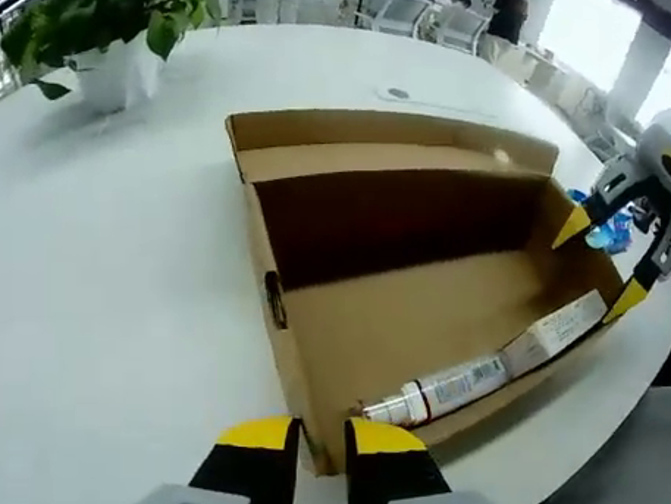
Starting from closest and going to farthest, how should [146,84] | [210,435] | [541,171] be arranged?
[210,435], [541,171], [146,84]

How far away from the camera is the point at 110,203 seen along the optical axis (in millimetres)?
259

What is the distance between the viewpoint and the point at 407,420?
0.528ft

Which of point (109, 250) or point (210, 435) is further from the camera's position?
point (109, 250)

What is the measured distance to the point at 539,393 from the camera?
20.8 centimetres

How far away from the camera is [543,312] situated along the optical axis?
0.841 feet

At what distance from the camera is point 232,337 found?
0.204m

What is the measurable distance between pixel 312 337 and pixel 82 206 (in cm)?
28.5

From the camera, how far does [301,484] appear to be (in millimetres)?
150

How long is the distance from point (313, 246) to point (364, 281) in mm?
53

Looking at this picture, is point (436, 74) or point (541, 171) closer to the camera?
point (541, 171)

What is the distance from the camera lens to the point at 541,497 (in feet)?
0.489

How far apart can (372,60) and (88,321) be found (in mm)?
710

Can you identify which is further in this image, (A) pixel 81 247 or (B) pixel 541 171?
(B) pixel 541 171

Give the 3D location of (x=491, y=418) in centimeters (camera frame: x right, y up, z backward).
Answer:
(12.2, -12.5, -19.2)

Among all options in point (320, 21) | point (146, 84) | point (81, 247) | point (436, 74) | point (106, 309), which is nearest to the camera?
point (106, 309)

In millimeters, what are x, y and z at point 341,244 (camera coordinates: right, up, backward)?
(4, 5, -231)

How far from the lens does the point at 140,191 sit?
10.78 inches

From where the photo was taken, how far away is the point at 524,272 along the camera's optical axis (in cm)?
28.3

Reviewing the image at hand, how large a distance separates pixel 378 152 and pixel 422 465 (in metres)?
0.303

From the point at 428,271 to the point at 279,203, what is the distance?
146 millimetres

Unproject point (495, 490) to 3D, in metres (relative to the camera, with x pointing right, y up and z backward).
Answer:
(0.123, -0.172, -0.156)

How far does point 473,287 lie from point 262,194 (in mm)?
198
